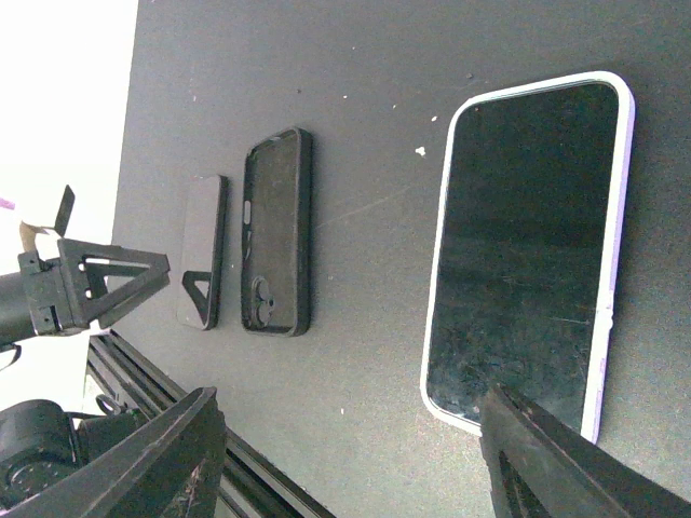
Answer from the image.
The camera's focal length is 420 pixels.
[request] At what distance from the camera does the lilac-cased phone @ 529,248 appear? A rough figure will do.
[reply] It's roughly 0.17 metres from the lens.
[request] Check whether the distance from the camera to point 302,453 is below 0.17 metres. Yes or no?
[reply] No.
[request] How far does point 162,233 lie from the point of view of this shot? A rough figure will do.
[reply] 0.51 metres or so.
[request] Depth of point 232,174 from the viewer? A rough figure will do.
[reply] I'd say 0.39 metres.
